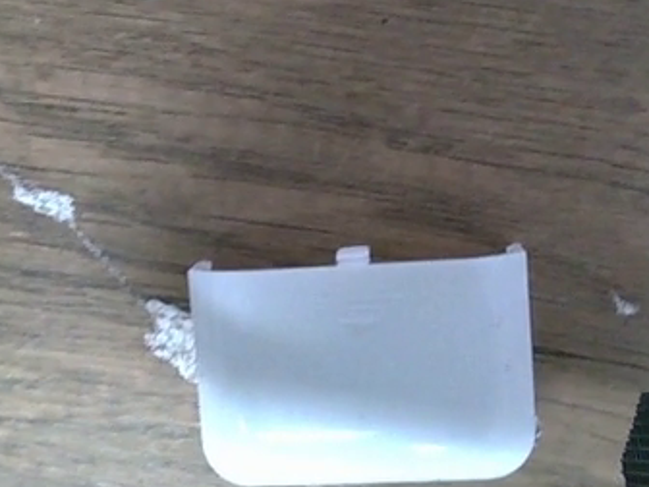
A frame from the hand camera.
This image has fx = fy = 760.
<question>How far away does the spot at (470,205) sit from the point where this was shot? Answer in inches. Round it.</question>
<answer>5 inches.</answer>
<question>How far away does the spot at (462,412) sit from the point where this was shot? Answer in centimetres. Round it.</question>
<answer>12 centimetres.</answer>
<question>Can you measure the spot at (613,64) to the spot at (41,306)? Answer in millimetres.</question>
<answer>105 millimetres.</answer>
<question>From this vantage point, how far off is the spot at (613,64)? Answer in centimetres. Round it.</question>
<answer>12 centimetres.</answer>
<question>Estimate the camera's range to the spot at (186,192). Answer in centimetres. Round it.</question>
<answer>13 centimetres.</answer>
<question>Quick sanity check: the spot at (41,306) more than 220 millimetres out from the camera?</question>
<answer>No.</answer>
